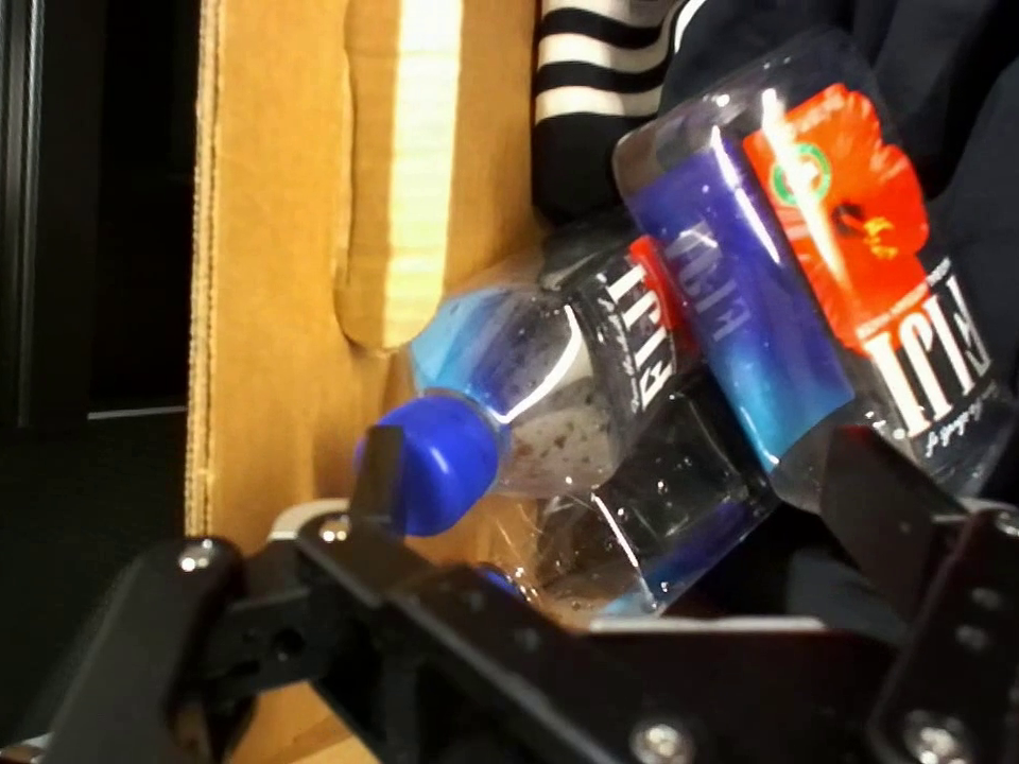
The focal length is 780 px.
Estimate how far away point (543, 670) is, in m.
0.081
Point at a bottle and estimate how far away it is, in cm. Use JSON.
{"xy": [549, 353], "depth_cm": 20.6}
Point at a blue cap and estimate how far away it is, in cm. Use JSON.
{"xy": [450, 457], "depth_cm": 17.6}
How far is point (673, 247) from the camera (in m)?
0.232
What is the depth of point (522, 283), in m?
0.212
